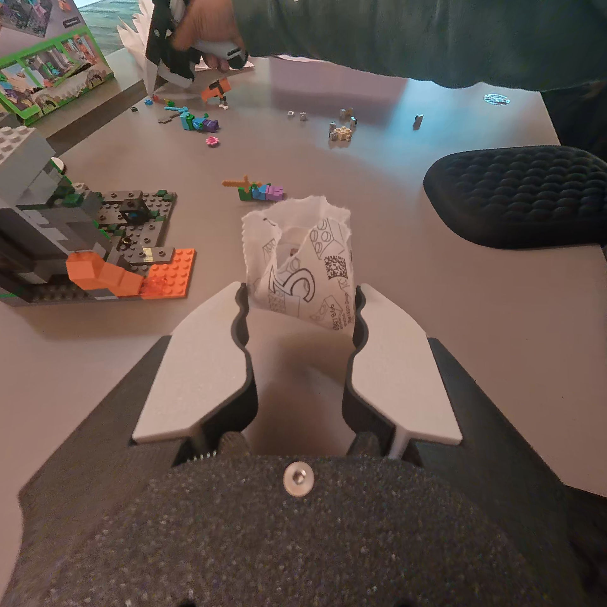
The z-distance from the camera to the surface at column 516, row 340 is 0.174 meters.
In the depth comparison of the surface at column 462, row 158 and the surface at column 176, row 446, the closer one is the surface at column 176, row 446.
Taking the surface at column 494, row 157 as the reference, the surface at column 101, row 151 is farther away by 0.049 meters.
